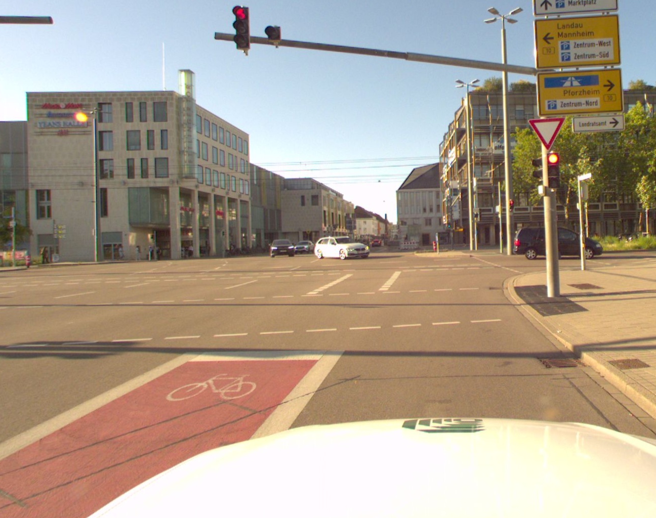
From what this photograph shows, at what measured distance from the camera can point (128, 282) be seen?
67.5ft

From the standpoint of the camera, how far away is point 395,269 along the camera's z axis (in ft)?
69.9

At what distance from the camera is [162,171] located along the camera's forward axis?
67303 mm

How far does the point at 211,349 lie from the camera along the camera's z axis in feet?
24.1

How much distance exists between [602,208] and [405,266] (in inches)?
1982

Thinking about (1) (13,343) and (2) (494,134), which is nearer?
(1) (13,343)

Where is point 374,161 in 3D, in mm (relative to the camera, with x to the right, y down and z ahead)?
(3413, -6744, 34063)

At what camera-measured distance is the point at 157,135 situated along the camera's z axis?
67045 mm

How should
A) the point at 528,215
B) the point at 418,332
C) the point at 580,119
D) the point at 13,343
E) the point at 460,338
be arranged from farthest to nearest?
the point at 528,215 > the point at 580,119 > the point at 13,343 > the point at 418,332 > the point at 460,338

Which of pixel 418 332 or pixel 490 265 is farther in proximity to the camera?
pixel 490 265

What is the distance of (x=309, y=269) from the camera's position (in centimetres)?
2354

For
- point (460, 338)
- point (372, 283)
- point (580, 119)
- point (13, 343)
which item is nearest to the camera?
point (460, 338)

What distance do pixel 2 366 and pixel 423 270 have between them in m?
15.2

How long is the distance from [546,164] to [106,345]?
5581cm

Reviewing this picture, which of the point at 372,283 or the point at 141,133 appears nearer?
the point at 372,283

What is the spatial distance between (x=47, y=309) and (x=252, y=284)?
245 inches

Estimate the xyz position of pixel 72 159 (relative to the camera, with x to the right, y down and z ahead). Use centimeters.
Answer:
(-3028, -1237, 6857)

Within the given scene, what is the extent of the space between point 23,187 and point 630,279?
73.3 meters

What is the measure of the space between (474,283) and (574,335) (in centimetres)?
772

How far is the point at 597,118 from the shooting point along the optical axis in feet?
32.2

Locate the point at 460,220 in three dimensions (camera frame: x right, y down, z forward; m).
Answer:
(18.90, -5.36, 66.92)

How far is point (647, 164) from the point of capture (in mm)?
47892

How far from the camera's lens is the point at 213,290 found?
15860 millimetres
